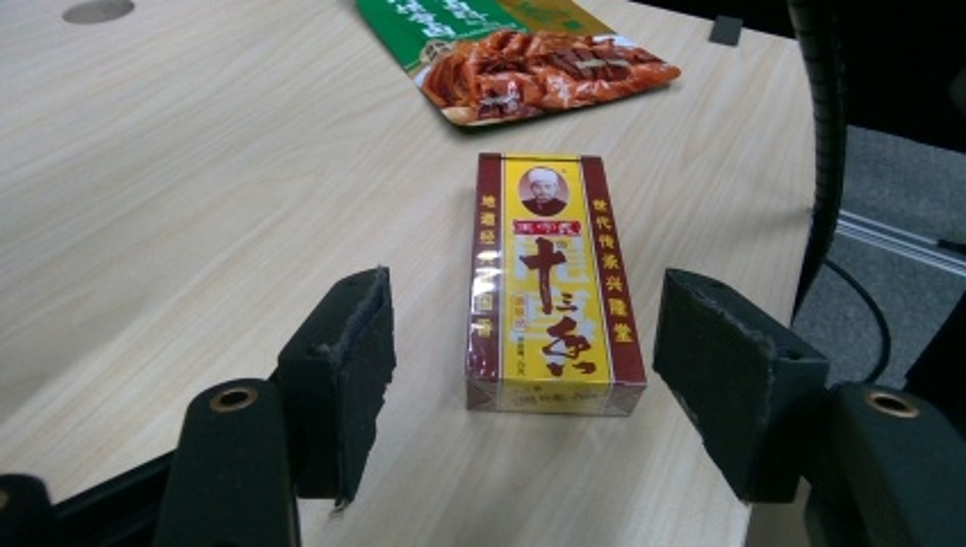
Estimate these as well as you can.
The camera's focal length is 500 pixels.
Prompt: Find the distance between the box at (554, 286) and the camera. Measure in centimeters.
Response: About 18 cm

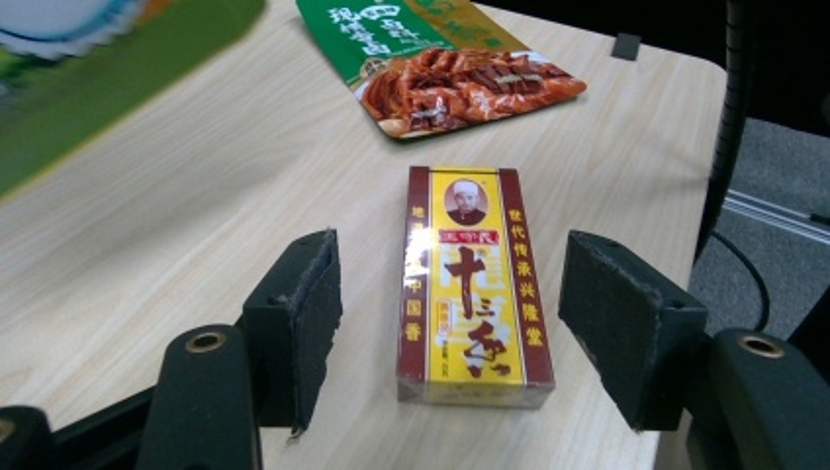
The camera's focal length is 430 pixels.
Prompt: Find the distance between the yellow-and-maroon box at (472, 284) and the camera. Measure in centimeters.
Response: About 18 cm

